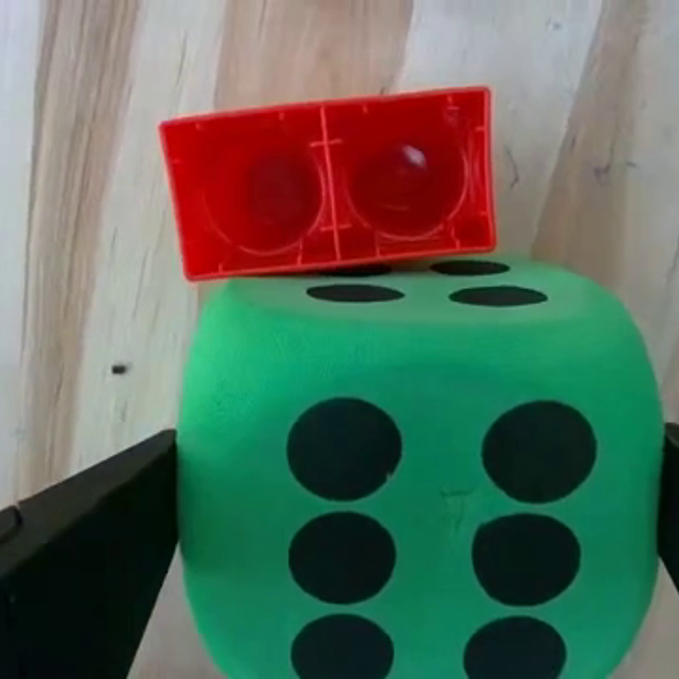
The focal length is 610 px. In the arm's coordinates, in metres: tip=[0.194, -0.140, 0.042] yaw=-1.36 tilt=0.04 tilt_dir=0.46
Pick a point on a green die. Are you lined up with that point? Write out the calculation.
Green die: pixel (423, 472)
Going straight down, the gripper lands at: (410, 451)
Gap right in the image: about 0.000 m
Gap up in the image: about 0.008 m (measured in the arm's xy plane; from this camera angle, the point appears below the landing spot)
Image right, in the arm's axes = (cos(yaw), sin(yaw)) = (cos(-1.36), sin(-1.36)) = (0.209, -0.978)
Image up, in the arm's axes = (-sin(yaw), cos(yaw)) = (0.978, 0.209)
Move = gap right * image right + gap up * image up = 0.000 * (0.209, -0.978) + 0.008 * (0.978, 0.209) = (0.008, 0.002) m
Target = tip + move = (0.194, -0.140) + (0.008, 0.002) = (0.202, -0.138) m
Distance to move = sqrt(0.008^2 + 0.002^2) = 0.008 m
Lined up (within 0.02 m)? 0.008 < 0.02, so yes
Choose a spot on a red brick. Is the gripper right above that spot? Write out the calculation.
Red brick: pixel (331, 178)
Going straight down, the gripper lands at: (410, 451)
Gap right in the image: about -0.015 m
Gap up in the image: about 0.046 m
Image right, in the arm's axes = (cos(yaw), sin(yaw)) = (cos(-1.36), sin(-1.36)) = (0.209, -0.978)
Image up, in the arm's axes = (-sin(yaw), cos(yaw)) = (0.978, 0.209)
Move = gap right * image right + gap up * image up = -0.015 * (0.209, -0.978) + 0.046 * (0.978, 0.209) = (0.042, 0.024) m
Target = tip + move = (0.194, -0.140) + (0.042, 0.024) = (0.236, -0.116) m
Distance to move = sqrt(0.042^2 + 0.024^2) = 0.048 m
Lined up (within 0.02 m)? 0.048 >= 0.02, so no
